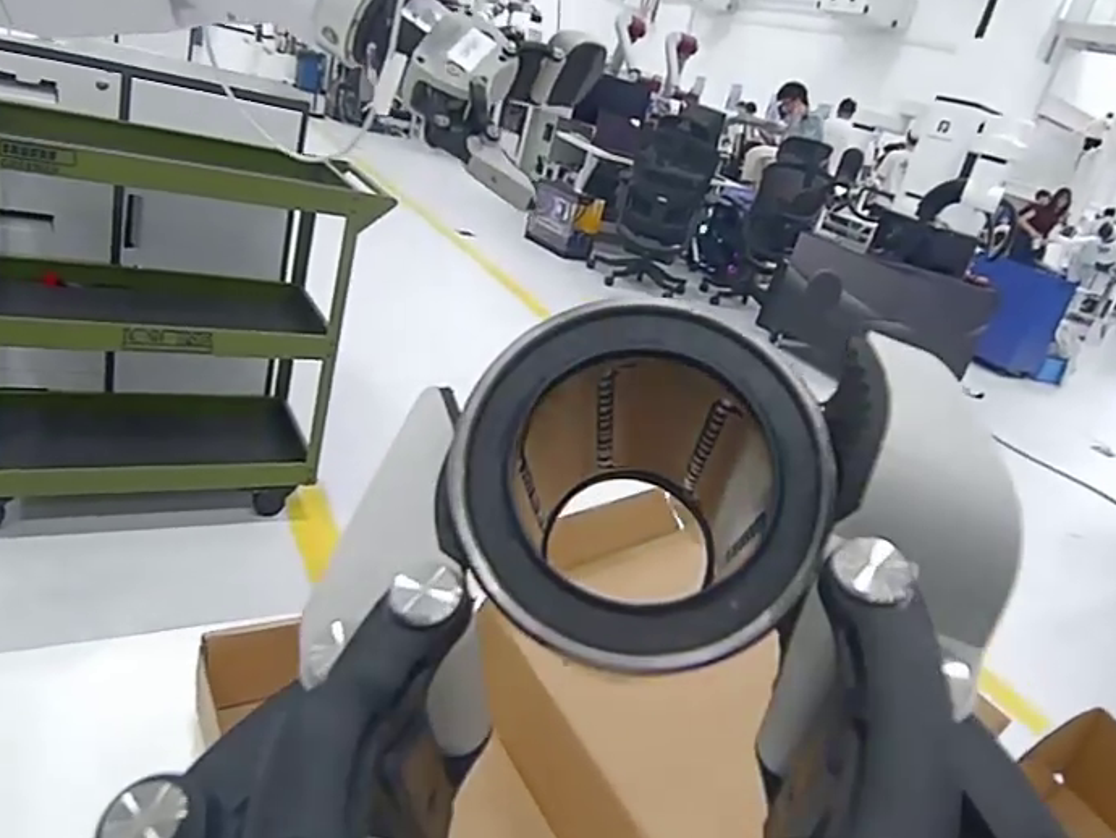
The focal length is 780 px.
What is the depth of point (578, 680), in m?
0.571
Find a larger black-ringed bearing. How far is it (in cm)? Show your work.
Location: (693, 631)
Edges: (587, 662), (694, 314)
Span in the image = √((694 − 587)² + (662 − 314)²) = 364 px
Real span ≈ 4.8 cm
Distance from the camera = focal length × real span ÷ span in the image = 780 × 4.8 ÷ 364 = 10.3 cm
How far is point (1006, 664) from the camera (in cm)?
187.3
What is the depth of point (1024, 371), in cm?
431.7
